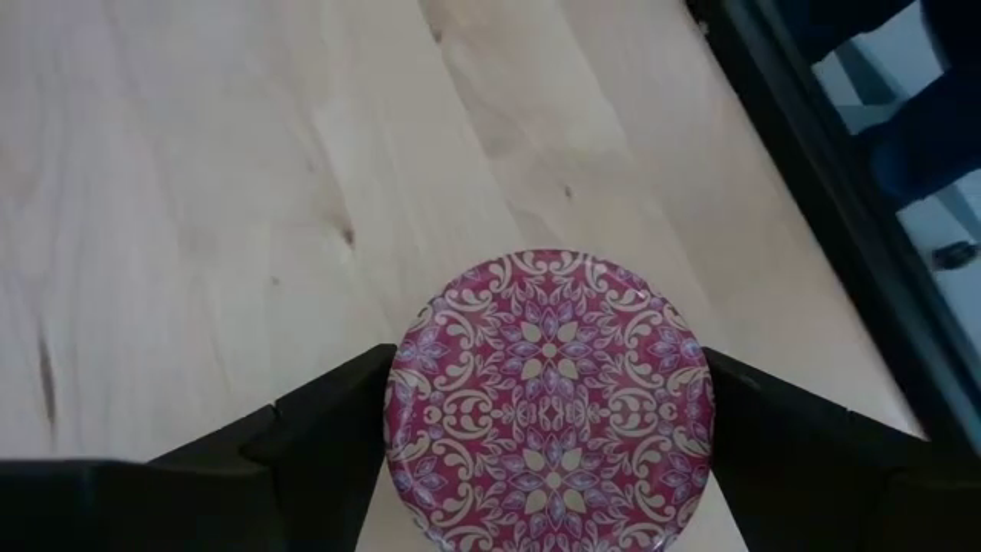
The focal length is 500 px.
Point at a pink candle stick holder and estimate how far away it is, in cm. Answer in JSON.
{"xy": [547, 402], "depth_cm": 8.8}
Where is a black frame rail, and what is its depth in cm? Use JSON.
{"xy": [836, 200], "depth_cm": 16.1}
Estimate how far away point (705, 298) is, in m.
0.15
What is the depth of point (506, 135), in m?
0.16
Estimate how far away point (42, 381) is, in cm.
12.5
